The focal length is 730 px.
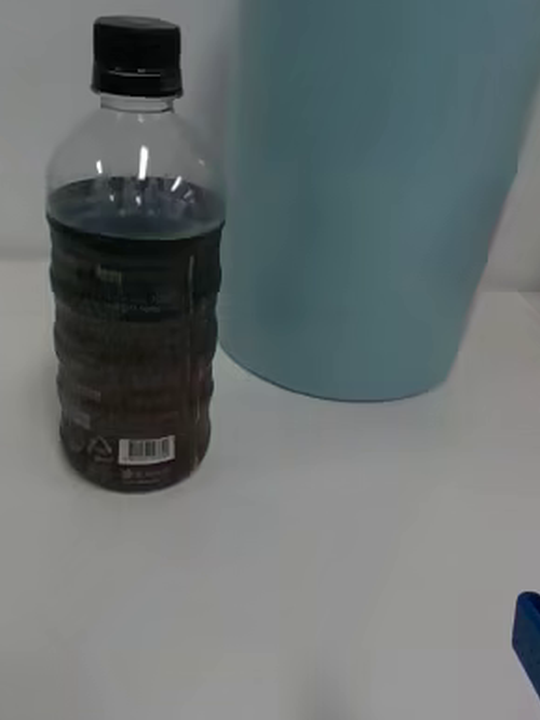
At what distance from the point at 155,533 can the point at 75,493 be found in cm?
4.3

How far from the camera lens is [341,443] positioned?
1.206ft

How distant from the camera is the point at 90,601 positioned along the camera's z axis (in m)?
0.255

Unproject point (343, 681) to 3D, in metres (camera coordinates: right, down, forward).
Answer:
(0.025, 0.108, 0.237)

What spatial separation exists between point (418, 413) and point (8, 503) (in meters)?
0.218

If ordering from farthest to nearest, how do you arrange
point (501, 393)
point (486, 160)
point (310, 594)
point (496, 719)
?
point (501, 393) > point (486, 160) > point (310, 594) > point (496, 719)

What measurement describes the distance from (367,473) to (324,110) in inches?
6.51

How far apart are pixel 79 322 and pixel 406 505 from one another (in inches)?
6.46

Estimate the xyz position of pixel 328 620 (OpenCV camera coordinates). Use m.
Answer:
(0.021, 0.095, 0.260)

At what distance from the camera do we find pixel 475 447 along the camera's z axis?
0.377 metres

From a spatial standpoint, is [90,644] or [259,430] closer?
[90,644]

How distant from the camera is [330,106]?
0.328m

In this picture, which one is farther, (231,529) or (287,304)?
(287,304)

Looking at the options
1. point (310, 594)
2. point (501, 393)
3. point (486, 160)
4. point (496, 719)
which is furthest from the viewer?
point (501, 393)

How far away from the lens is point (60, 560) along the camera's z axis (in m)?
0.272

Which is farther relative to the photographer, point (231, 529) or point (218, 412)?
point (218, 412)

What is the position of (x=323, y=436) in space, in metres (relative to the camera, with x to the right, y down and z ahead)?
(0.027, 0.039, 0.373)

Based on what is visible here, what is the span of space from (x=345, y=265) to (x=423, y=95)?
8.3cm

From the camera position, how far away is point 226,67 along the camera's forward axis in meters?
0.473

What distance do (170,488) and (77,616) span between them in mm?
83

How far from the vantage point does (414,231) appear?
0.354 m

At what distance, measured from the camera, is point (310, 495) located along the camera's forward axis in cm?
32.7

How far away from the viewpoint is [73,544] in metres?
0.281
